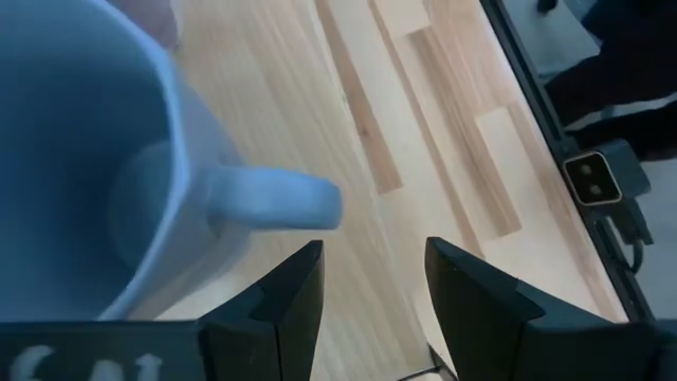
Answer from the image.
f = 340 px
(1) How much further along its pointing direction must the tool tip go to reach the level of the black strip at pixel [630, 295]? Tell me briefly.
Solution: About 15.8 cm along the axis.
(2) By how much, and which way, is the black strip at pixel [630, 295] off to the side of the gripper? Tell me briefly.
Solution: It comes to 24.7 cm right.
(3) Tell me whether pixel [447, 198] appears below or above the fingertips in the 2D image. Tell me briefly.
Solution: In the 2D image, pixel [447, 198] is above the fingertips.
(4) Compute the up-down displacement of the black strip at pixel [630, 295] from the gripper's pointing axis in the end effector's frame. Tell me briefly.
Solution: Around 13.3 cm down, I think.
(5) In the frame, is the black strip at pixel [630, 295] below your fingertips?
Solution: Yes.
